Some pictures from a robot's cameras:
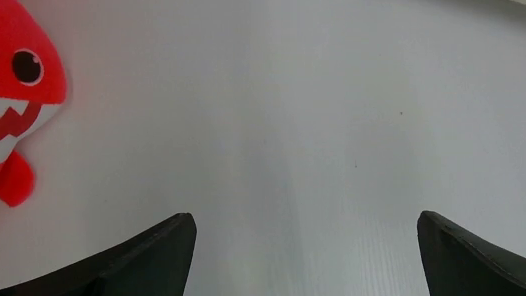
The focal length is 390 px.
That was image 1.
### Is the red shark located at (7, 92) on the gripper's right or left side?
Left

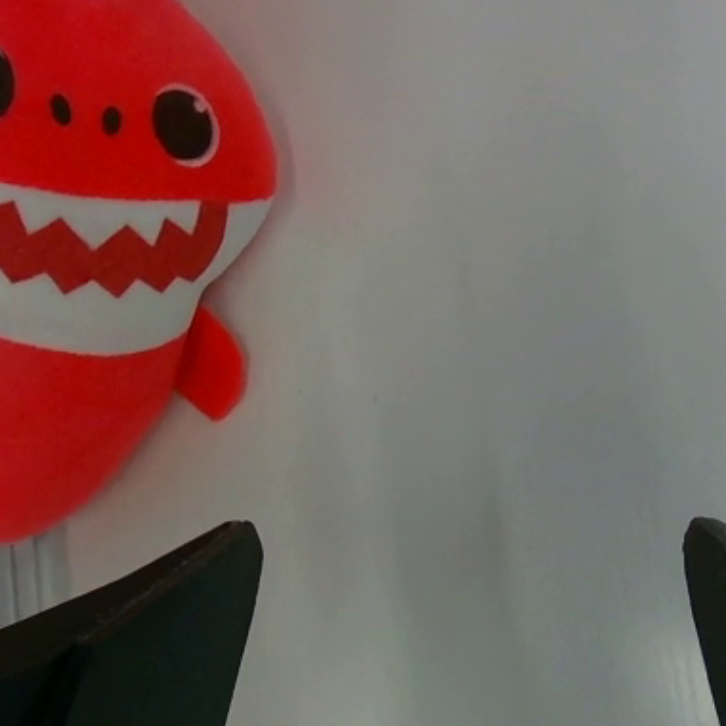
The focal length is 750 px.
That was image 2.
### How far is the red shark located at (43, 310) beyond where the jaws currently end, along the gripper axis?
Around 0.091m

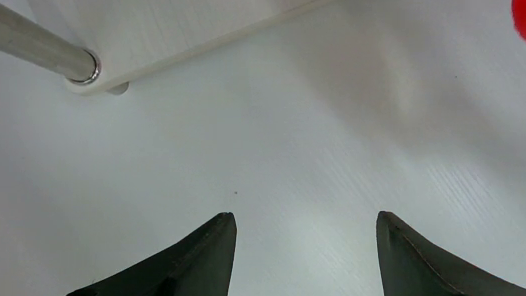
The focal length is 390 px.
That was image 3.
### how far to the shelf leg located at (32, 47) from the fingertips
Around 0.211m

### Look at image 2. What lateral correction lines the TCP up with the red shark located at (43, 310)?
0.129m left

